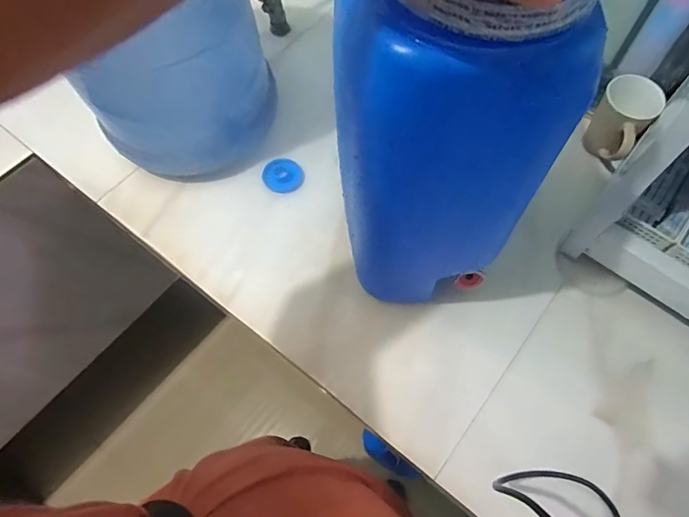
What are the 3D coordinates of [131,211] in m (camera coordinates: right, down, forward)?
(-0.303, -0.065, 0.663)

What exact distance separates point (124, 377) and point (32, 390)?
0.193 metres

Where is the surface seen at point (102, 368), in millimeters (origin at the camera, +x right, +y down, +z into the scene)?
(-595, 276, 1134)

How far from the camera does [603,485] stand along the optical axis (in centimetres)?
47.6

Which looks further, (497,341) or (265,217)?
(265,217)

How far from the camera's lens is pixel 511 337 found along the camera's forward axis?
1.810 feet

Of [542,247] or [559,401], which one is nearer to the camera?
[559,401]

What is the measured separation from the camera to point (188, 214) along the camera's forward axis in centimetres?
66.9

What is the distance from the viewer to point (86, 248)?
1151 mm

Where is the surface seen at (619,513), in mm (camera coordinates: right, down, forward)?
(310, 287, 459)

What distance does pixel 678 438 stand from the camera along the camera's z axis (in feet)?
1.562

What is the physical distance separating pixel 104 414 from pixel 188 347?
28.2 centimetres

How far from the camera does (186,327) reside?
1332 mm

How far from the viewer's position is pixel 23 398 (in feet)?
3.551

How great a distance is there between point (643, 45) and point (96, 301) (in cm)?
128.8

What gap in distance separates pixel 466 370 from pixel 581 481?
6.71 inches

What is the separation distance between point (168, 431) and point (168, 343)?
0.314 meters

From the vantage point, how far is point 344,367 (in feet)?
1.813

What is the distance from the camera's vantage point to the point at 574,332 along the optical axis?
54.5 cm

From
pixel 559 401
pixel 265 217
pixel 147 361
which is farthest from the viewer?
pixel 147 361

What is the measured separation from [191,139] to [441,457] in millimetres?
552

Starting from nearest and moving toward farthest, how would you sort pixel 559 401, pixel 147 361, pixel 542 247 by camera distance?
pixel 559 401 < pixel 542 247 < pixel 147 361

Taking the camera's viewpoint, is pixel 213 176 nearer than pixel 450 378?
No
